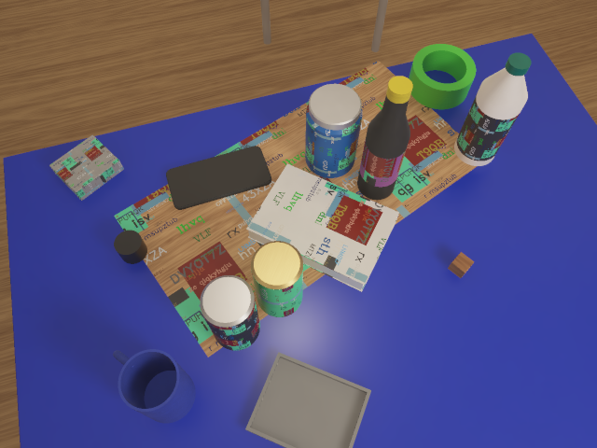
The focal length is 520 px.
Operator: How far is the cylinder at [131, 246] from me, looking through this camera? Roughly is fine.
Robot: around 761 mm
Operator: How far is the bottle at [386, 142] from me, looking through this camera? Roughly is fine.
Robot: around 707 mm
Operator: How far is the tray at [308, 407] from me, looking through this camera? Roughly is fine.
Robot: around 689 mm
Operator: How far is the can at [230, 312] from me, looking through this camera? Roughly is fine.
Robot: around 625 mm
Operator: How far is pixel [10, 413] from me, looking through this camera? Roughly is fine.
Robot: around 1281 mm
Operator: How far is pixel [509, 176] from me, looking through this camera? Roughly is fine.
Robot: around 858 mm
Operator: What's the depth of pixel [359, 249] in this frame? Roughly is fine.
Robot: around 764 mm
